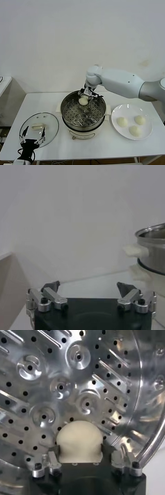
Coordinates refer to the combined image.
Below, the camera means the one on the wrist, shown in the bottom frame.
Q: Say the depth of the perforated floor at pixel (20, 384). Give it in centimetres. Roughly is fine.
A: 20 cm
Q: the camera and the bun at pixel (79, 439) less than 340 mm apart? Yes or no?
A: yes
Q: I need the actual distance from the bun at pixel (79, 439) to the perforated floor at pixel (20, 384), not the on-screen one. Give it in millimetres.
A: 118 mm
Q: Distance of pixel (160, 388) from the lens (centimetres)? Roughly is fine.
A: 23 cm
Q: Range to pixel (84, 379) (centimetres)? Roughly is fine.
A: 23 cm
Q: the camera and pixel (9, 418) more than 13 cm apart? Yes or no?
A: yes
